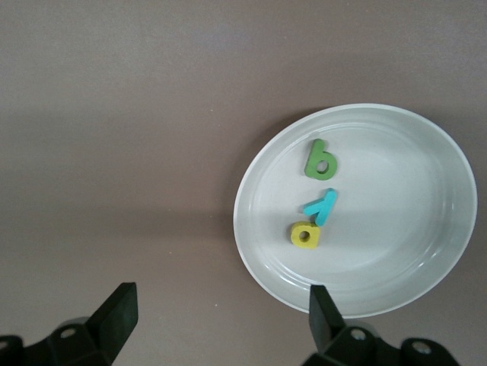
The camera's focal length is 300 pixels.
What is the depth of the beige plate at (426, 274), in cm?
24.6
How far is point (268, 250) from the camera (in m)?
0.278
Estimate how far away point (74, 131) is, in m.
0.266
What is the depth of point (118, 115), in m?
0.258
